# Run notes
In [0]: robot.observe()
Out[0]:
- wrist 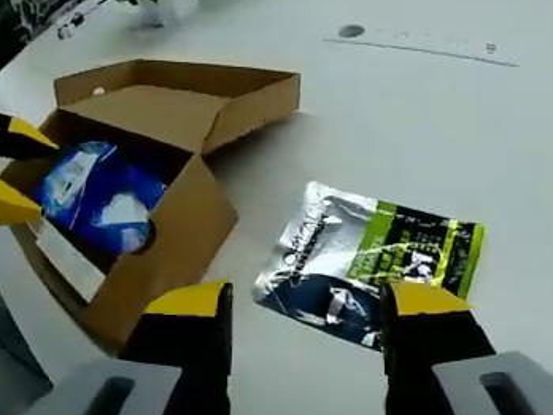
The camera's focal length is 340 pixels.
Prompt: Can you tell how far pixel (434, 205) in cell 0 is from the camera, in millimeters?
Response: 265 millimetres

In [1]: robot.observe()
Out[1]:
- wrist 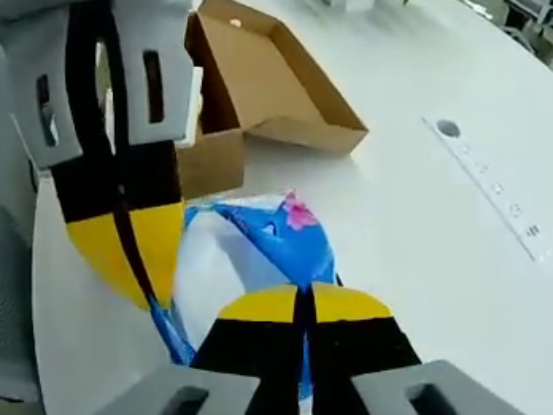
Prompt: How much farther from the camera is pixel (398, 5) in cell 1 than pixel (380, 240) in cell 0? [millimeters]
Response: 497 millimetres

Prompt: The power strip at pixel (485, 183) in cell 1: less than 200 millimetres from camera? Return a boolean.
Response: false

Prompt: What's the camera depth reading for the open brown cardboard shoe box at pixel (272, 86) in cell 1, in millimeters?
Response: 415 millimetres

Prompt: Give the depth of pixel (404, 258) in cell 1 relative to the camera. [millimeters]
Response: 343 millimetres

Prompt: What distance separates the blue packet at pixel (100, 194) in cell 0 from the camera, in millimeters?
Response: 287 millimetres

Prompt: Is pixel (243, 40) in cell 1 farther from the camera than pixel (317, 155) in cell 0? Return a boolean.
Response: true

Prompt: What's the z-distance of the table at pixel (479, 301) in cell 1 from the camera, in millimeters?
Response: 312 millimetres

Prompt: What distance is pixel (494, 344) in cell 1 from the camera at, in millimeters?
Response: 282 millimetres

